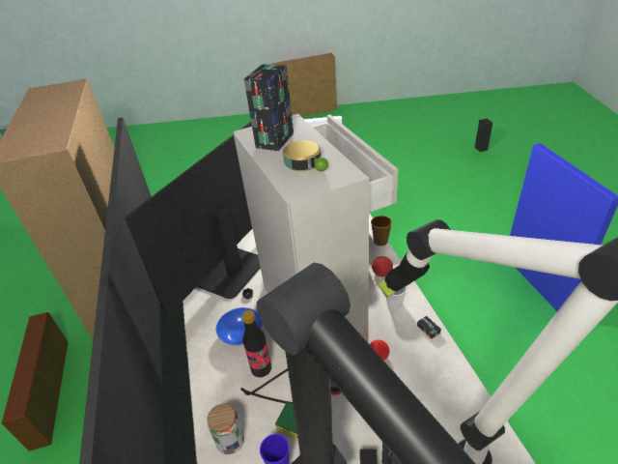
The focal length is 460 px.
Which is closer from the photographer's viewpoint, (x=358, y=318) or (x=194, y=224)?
(x=358, y=318)

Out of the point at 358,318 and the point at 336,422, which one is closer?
the point at 336,422

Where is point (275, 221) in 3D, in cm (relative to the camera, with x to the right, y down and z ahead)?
(-7.8, -2.4, 107.0)

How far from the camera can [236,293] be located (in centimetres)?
152.0

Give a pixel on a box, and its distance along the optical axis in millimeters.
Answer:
[269, 106], 1023 millimeters

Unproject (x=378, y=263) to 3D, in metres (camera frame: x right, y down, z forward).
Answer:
(0.228, 0.104, 1.506)

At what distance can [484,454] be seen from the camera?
0.991 metres

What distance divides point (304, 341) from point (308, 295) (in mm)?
56

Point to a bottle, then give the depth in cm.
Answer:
[256, 346], 118.9 cm

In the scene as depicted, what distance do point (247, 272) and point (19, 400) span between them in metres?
1.184

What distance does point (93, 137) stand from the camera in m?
2.111

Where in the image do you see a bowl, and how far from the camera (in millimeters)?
(234, 326), 1419 millimeters

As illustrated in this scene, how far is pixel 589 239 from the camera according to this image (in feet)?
6.626

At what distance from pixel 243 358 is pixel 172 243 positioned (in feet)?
1.284

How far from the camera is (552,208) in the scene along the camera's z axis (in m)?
2.200

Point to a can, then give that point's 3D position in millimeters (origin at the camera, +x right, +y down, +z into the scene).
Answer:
(301, 155), at (-16, -168, 999)

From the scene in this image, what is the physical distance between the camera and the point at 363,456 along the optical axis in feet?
3.391

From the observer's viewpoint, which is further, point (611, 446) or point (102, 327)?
point (611, 446)

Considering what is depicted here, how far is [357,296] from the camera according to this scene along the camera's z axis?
1.184 m

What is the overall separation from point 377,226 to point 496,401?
35.49 inches

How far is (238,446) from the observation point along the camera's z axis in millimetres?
1108
